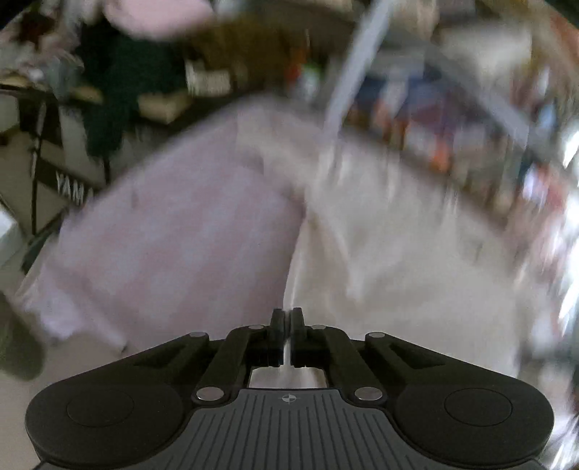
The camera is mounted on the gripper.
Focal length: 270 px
Can you tell if the pink desk seen at (174, 235) is closer to the camera than the surface at (330, 254)? Reply YES or NO.
YES
Estimate the distance between the camera and the T-shirt seen at (398, 260). Answer in m.
0.334 m
Which has the larger distance to the camera, the surface at (417, 239) or the surface at (293, 288)?
the surface at (417, 239)
What distance separates the surface at (129, 97) from the camera, in m?
0.355 m
Roughly how far is the pink desk seen at (174, 235) from the T-shirt seen at (398, 260) in the actual scene, in m?
0.270 m
does the camera sit more than 0.58 m from the surface at (356, 256)
Reply YES or NO.
NO
Please tell me the depth of the surface at (125, 371) as seen from the camera. Answer in m.
0.063 m
For this image, is the surface at (336, 163) less than 0.93 m away from the camera? Reply YES or NO.
YES
